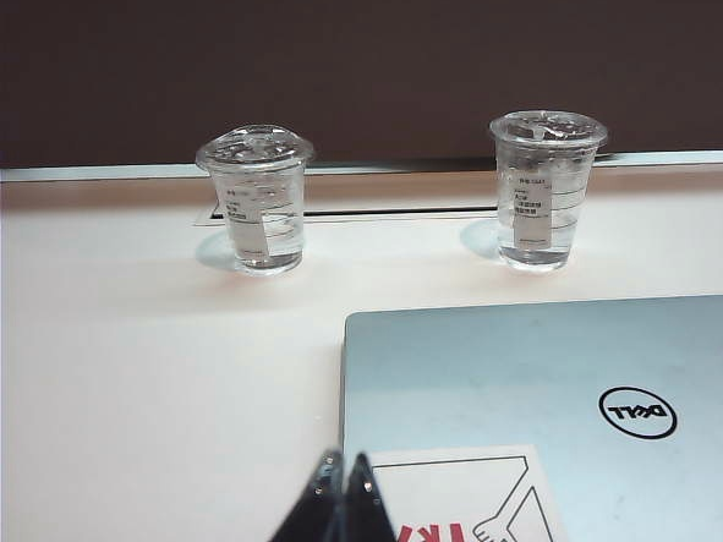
Input: From the jaws, how far left or right is the laptop (inches)? Answer in JSON. Count right as positive.
Output: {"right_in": 5.8}
Input: What distance along the pointing axis separates the jaws from the cup near (545, 147) (inches)? Answer in JSON.
Output: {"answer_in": 14.2}
Input: I need the approach-axis distance from the fingertips to the laptop. Use inches. Answer in JSON.
Output: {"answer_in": 6.9}
Input: Say whether the arm needs to shift left or right to align with the cup near (545, 147). Answer in JSON.
Output: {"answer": "right"}
